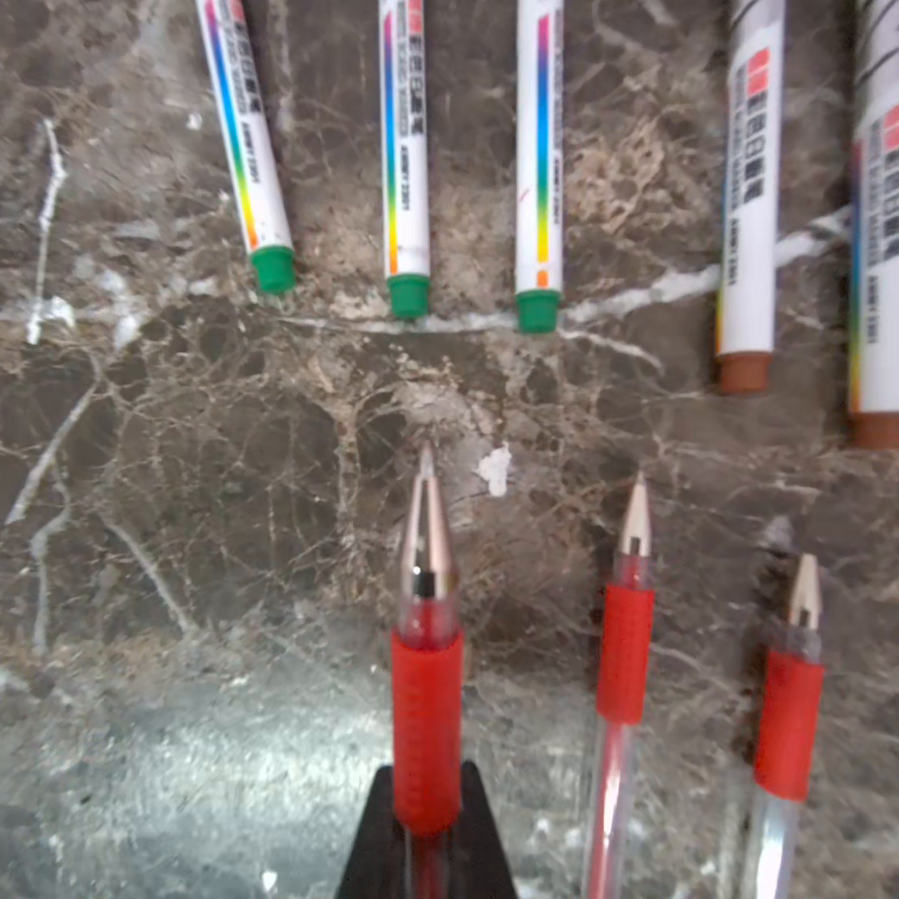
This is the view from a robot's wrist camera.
wrist cam says up or down from the gripper's centerline for the uncapped red pen near (426, 682)?
up
